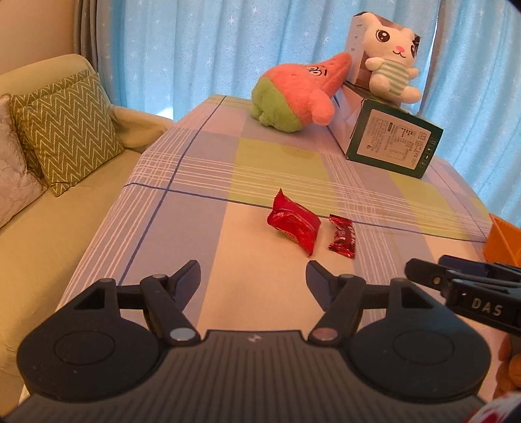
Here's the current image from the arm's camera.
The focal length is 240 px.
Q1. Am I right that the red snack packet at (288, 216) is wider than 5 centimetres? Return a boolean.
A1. False

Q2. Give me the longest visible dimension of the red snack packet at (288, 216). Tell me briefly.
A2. Around 5.7 centimetres, longest side.

